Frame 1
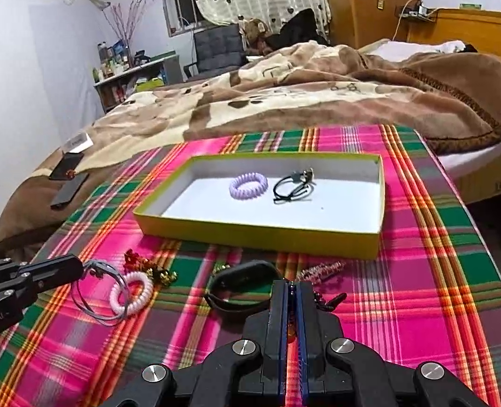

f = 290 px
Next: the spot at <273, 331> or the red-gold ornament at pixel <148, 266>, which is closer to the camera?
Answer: spot at <273, 331>
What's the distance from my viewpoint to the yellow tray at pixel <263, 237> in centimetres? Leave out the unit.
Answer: 27.2
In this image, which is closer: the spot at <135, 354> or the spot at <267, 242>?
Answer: spot at <135, 354>
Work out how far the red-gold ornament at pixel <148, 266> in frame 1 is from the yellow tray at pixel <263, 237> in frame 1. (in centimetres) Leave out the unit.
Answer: 12.6
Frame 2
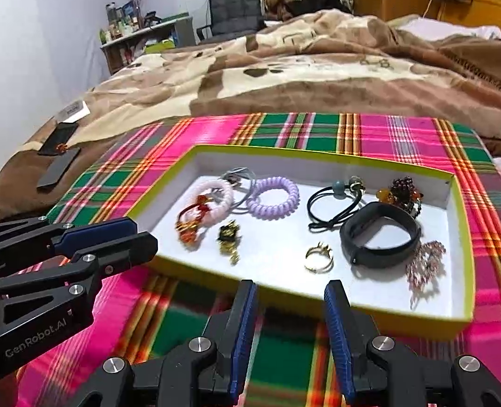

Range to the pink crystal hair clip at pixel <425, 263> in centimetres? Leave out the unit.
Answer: 17.8
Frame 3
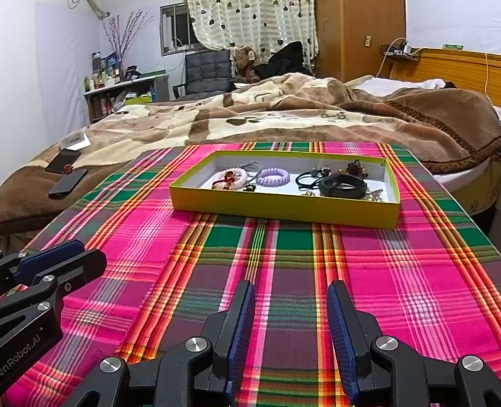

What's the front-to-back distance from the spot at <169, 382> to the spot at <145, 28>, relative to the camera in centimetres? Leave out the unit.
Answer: 234.4
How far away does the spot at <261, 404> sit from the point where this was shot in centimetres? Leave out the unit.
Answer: 14.3
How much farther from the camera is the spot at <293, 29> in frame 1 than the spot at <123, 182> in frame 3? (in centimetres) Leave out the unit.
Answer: 176.4
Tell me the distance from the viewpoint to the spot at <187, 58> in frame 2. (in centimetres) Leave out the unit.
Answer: 127.8
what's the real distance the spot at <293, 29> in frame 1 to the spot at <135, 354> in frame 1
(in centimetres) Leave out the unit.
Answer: 269.5
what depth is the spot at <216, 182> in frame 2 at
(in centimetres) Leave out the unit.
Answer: 29.5
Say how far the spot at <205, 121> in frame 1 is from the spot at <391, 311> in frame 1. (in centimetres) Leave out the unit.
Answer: 84.8
